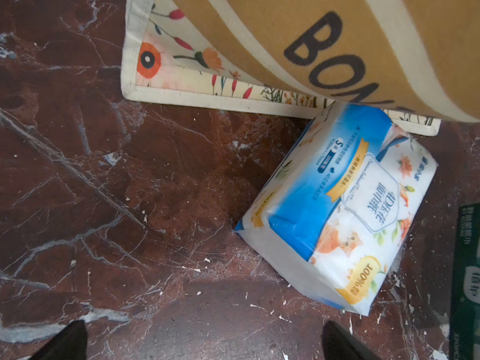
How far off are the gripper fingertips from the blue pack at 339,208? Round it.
approx. 11 cm

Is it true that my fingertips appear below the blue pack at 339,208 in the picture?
yes

